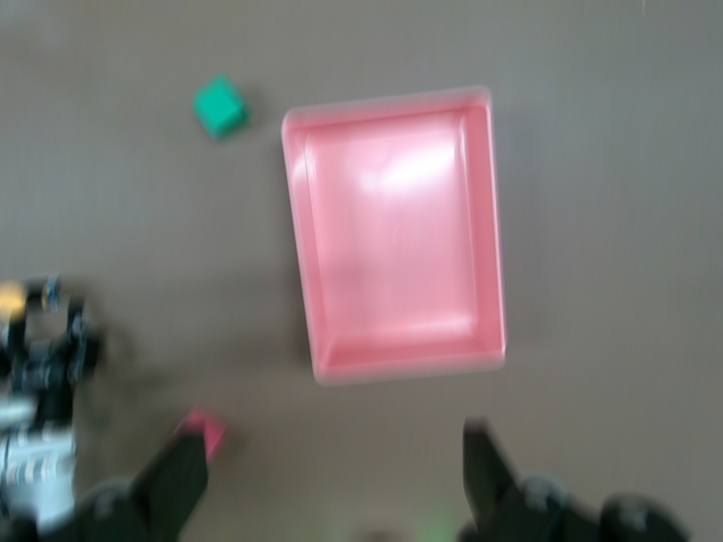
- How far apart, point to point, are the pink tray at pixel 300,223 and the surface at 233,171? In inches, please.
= 5.7
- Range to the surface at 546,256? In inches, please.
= 24.4
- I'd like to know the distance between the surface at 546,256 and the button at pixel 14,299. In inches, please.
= 28.6
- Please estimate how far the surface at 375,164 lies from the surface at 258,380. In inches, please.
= 14.4
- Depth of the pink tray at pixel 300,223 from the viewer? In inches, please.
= 21.6
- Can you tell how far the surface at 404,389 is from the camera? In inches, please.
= 26.0
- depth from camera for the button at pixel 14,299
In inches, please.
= 22.5
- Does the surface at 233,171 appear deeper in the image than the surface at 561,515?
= yes
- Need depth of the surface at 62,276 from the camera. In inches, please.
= 25.4
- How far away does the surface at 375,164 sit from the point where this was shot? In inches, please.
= 23.9
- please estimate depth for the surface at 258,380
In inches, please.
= 26.2
